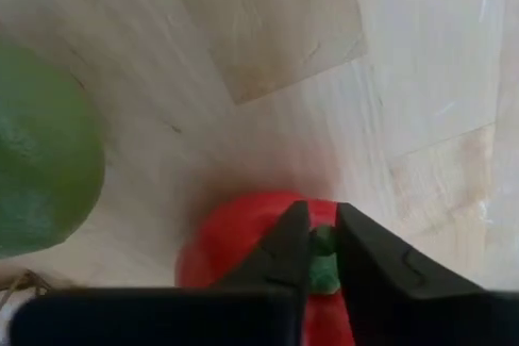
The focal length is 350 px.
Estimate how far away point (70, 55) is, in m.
0.100
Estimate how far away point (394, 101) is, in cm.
13.0
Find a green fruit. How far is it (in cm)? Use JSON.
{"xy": [28, 154], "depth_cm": 7.8}
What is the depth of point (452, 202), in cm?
17.6
